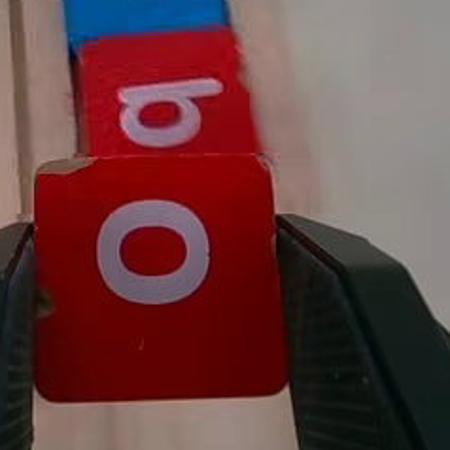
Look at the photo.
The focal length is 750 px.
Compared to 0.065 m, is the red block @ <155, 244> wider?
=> No.
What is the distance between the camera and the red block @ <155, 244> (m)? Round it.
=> Roughly 0.09 m.
